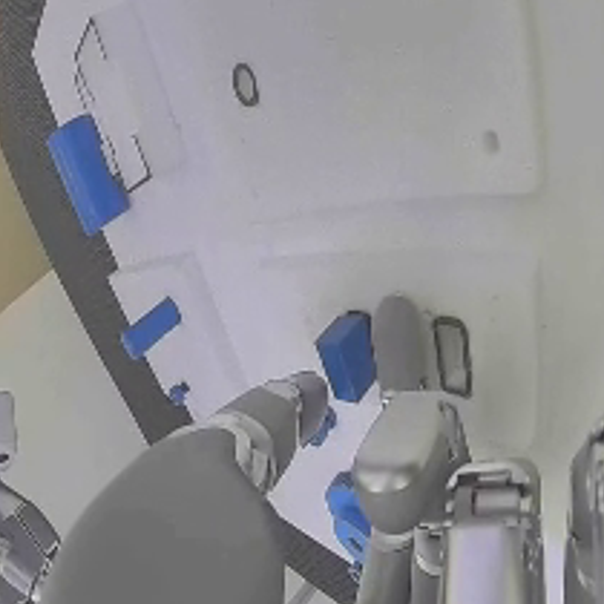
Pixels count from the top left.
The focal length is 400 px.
- Between the surface at column 194, row 81 and the surface at column 355, row 231, which is nearer the lens?
= surface at column 355, row 231
- Could you tell me how far apart the surface at column 245, row 64 and the surface at column 73, row 398 really are? I need it in cm.
= 155.5
- how far away is the surface at column 245, row 64 from the camera in this shot
I need it in cm.
= 12.4
- The surface at column 271, row 202 is how far from the camera? I need it in cm.
= 14.3
- In this picture, how far from the camera is the surface at column 73, row 398? I need it in cm.
= 136.8
- What distance is the surface at column 1, row 329 from the camera at? I need it in cm.
= 115.8
